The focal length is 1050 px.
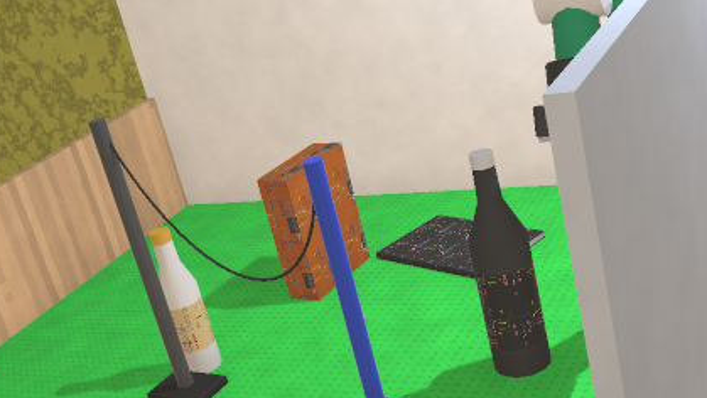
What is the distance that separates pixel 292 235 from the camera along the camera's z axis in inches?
66.71

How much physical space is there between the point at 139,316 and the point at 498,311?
2.505 ft

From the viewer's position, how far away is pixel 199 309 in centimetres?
155.5

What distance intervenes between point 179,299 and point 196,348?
84 millimetres

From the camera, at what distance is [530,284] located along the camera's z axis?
132.7 cm

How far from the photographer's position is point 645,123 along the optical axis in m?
0.778

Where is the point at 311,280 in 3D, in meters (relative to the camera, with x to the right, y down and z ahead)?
(-0.070, 0.135, 1.715)

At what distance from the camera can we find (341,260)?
1256mm

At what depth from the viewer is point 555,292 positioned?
1558 mm

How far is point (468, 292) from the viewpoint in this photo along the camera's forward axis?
5.334 feet

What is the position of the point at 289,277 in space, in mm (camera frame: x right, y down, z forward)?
(-107, 132, 1740)

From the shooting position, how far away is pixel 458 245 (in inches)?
69.86
